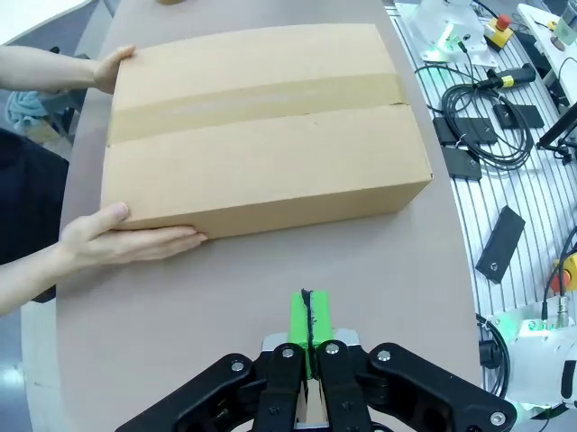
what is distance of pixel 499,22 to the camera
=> 63.0 centimetres
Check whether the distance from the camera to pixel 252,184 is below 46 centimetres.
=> yep
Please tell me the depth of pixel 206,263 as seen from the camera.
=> 40.5 centimetres
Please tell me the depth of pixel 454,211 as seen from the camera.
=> 41.5 centimetres
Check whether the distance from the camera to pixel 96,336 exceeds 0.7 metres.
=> nope
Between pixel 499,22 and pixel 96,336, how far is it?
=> 111.8 centimetres
